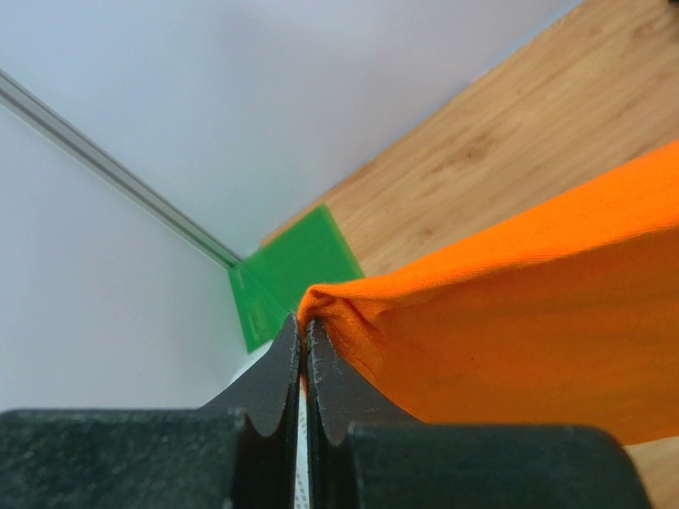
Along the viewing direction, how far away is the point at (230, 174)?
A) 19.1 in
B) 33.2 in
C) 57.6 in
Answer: B) 33.2 in
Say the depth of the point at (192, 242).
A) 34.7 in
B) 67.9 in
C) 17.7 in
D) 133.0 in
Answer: A) 34.7 in
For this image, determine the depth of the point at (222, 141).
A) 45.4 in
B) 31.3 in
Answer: B) 31.3 in
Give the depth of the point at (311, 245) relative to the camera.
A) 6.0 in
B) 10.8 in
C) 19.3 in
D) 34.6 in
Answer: D) 34.6 in
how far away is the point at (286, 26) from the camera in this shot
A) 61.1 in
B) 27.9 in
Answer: B) 27.9 in
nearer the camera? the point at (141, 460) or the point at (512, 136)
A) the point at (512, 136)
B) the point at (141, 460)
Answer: B) the point at (141, 460)
